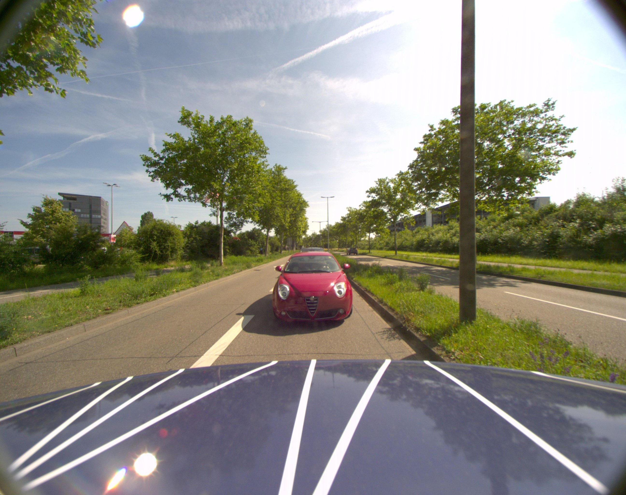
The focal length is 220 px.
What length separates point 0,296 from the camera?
8.40 m

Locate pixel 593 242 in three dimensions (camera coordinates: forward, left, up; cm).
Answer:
(1746, -2220, 60)

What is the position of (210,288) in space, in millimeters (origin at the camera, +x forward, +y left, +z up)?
(9527, 4494, -1682)

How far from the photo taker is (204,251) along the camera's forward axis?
27629mm

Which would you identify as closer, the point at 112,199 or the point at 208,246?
the point at 208,246

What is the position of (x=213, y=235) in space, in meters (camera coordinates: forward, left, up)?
(28.45, 13.10, 1.91)

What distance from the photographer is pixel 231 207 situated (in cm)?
1577

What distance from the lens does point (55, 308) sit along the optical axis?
527 cm

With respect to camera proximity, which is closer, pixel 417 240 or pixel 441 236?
pixel 441 236

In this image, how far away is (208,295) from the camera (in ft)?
27.4

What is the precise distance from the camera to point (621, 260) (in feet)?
50.3

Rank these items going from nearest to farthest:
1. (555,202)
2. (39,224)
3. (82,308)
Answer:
(82,308)
(39,224)
(555,202)

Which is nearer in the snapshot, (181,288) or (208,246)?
(181,288)

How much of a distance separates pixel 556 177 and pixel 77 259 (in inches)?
1186

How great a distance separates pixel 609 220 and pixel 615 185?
6.56 metres

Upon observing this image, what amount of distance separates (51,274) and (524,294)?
2159 cm

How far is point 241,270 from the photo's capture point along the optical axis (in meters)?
14.3

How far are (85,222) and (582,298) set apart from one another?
939 inches

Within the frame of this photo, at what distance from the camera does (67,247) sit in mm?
12820

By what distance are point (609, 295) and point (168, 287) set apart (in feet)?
47.6

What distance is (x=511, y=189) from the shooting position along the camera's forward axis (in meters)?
12.3

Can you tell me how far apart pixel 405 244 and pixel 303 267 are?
52780 mm

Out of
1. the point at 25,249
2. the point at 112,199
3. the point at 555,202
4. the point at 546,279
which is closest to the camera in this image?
the point at 546,279
